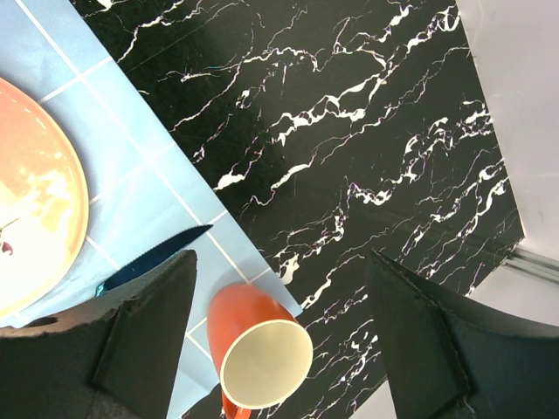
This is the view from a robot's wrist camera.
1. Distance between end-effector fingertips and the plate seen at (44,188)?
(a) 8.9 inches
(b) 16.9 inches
(a)
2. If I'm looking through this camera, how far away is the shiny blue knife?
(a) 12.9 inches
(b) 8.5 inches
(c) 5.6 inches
(a)
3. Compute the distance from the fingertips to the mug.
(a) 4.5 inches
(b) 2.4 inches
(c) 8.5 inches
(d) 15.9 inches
(c)
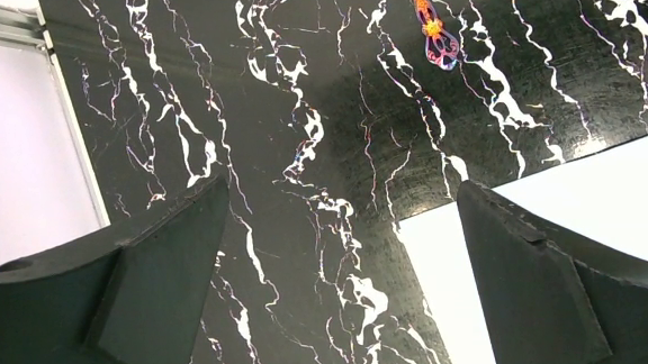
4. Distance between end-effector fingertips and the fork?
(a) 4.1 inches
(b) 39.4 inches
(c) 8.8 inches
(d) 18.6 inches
(c)
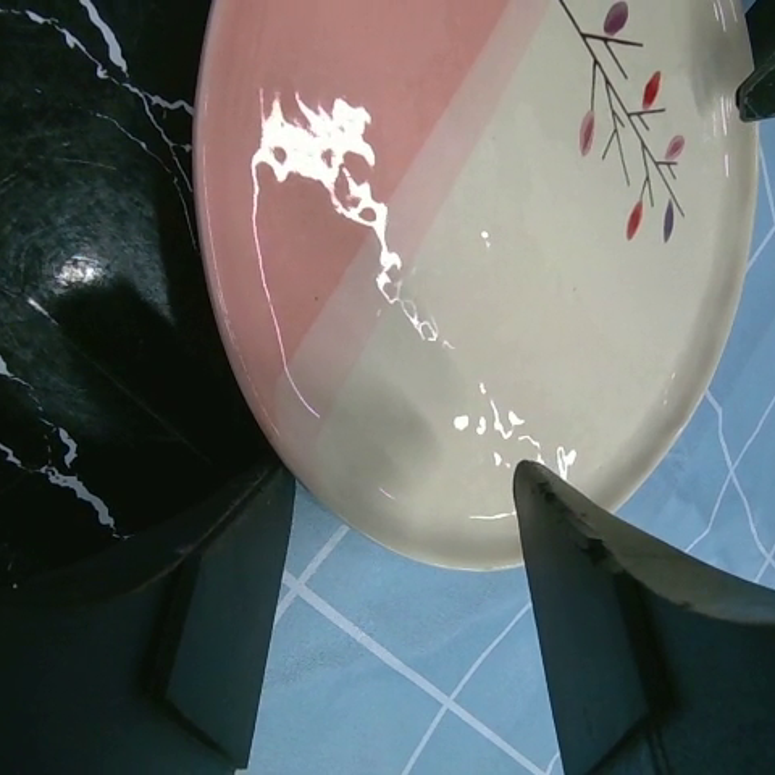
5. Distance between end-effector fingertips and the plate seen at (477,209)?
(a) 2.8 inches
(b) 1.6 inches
(a)
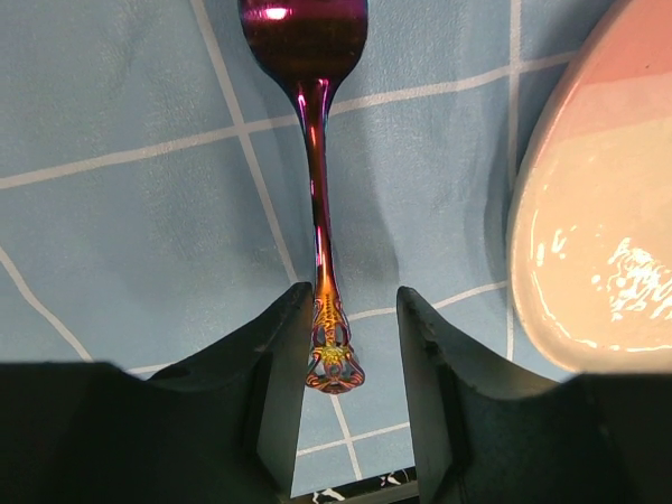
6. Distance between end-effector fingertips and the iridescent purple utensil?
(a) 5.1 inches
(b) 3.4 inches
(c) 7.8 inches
(b)
